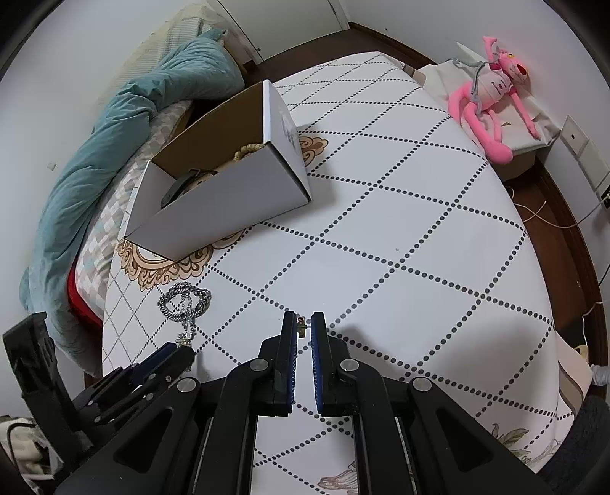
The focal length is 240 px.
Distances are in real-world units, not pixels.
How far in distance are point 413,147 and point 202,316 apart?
0.244m

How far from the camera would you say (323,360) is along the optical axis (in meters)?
0.078

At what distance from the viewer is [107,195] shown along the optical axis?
0.443 m

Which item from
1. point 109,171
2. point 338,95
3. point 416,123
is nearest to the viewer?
point 416,123

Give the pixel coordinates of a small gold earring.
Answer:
(301, 326)

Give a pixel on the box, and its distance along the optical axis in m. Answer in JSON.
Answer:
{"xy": [229, 205], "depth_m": 0.180}

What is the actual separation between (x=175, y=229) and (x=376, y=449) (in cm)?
21.8

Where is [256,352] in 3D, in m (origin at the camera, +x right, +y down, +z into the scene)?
(-0.035, 0.071, 0.167)

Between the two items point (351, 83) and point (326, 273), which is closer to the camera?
point (326, 273)

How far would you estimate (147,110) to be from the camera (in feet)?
1.666

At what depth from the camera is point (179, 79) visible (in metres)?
0.586

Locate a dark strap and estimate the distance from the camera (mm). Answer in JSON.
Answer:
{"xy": [179, 186], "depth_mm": 199}

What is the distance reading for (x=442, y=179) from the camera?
0.152 metres

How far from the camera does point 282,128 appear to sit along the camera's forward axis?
0.165 m

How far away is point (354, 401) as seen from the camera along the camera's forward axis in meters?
0.061

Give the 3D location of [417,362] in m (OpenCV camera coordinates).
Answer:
(0.070, 0.063, 0.121)

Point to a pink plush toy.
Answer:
(492, 95)

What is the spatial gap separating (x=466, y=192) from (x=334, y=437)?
19.8 centimetres

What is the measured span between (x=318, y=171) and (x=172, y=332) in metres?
0.218

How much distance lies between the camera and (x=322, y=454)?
12.0 cm

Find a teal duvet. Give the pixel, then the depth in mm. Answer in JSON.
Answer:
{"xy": [126, 125], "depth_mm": 425}
